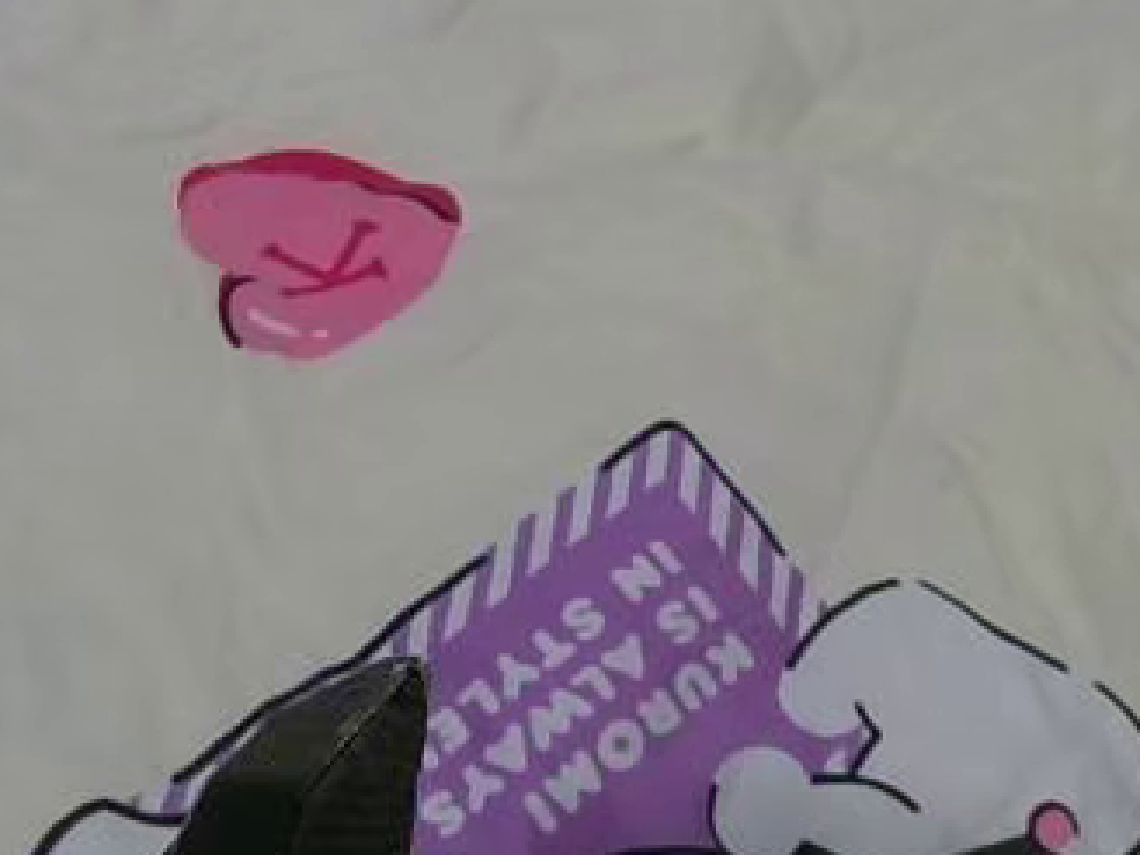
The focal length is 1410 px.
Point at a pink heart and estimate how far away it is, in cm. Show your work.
Position in the image: (321, 238)
Edges: (221, 269), (460, 221)
Span in the image = √((460 − 221)² + (269 − 221)²) = 244 px
Actual span ≈ 6.2 cm
Distance = focal length × actual span / span in the image = 1410 × 6.2 / 244 = 35.8 cm
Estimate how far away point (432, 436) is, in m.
0.339
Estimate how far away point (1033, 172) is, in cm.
39.9
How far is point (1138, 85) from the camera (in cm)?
41.8
